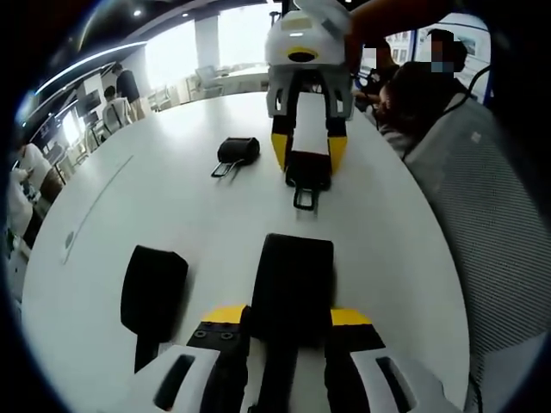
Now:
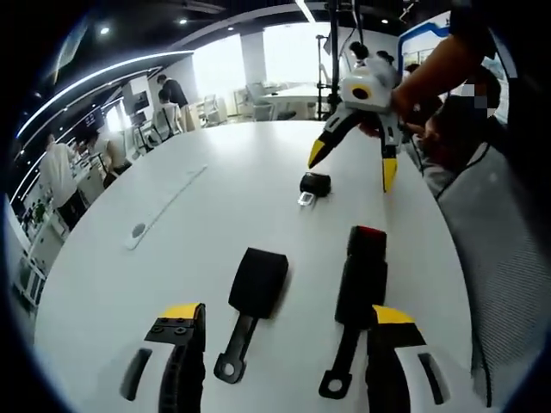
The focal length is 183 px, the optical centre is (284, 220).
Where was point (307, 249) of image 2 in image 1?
[218, 237]
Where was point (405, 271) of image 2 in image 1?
[370, 257]
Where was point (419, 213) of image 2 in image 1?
[383, 175]
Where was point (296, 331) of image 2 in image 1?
hidden
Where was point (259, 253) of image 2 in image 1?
[148, 251]
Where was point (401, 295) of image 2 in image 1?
[365, 297]
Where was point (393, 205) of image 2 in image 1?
[346, 166]
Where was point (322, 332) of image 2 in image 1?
hidden
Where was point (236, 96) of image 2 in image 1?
[188, 83]
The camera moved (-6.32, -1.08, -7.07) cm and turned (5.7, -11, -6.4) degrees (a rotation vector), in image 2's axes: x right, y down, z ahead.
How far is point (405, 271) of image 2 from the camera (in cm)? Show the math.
Same point in image 1: (370, 257)
Lens distortion: too large to triangulate
Depth ≈ 19.6 cm
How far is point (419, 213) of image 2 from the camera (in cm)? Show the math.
Same point in image 1: (383, 175)
Lens distortion: too large to triangulate
Depth ≈ 26.6 cm
